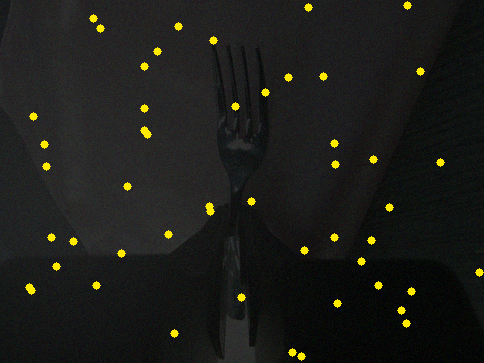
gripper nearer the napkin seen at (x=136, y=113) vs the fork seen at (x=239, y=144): the fork
